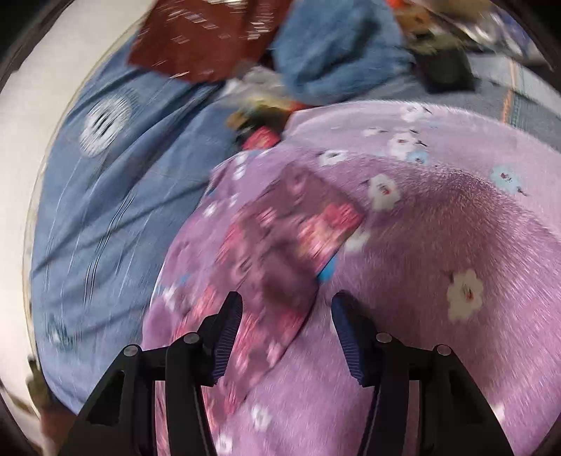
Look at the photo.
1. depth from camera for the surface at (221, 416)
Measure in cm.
14.0 centimetres
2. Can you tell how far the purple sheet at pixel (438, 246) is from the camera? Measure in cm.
8.9 centimetres
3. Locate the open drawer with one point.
can't see any open drawer
